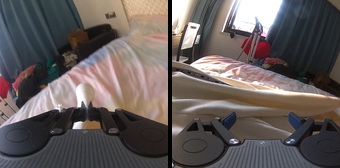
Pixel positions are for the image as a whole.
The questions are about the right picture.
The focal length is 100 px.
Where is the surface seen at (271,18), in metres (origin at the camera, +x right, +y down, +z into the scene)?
(0.261, -1.253, 1.503)

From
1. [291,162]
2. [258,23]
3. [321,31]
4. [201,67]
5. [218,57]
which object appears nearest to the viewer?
[291,162]

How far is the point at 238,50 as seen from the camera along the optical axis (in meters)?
1.610

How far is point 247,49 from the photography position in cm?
128.5

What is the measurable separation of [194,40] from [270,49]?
4.022ft

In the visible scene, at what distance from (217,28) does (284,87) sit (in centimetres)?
163.5

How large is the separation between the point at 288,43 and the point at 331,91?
3.561 ft

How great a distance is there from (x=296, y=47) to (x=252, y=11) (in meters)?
1.085

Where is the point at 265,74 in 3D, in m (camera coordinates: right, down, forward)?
(0.054, -0.055, 0.570)

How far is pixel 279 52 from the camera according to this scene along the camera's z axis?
1.579 metres

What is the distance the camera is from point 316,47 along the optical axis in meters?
1.534

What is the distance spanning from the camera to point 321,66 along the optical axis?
5.644 feet

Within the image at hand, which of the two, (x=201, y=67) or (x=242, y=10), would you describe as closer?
(x=201, y=67)

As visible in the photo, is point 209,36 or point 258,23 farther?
point 209,36

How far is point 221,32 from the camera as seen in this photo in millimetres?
1474

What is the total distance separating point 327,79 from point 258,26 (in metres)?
1.561

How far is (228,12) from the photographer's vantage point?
1.334 meters

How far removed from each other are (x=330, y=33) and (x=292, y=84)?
1.902 m

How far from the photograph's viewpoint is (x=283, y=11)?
4.234ft

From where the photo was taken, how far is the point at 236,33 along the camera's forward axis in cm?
156.6

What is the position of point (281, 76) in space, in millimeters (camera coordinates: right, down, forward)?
(174, -48, 638)

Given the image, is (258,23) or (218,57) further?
(258,23)

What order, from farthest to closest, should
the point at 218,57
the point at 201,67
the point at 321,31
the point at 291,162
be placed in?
1. the point at 321,31
2. the point at 218,57
3. the point at 201,67
4. the point at 291,162
